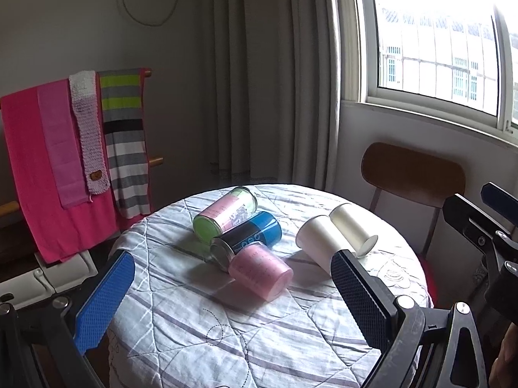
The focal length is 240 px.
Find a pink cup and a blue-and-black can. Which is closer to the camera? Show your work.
Pink cup: pixel (256, 267), depth ≈ 29.2 cm
Blue-and-black can: pixel (263, 227), depth ≈ 36.8 cm
Compare the depths: 29.2 < 36.8
Closer: pink cup
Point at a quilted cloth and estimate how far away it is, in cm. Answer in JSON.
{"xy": [203, 354], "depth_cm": 21.6}
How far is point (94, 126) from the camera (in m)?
0.901
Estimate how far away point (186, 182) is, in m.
1.595
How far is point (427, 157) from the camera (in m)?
0.632
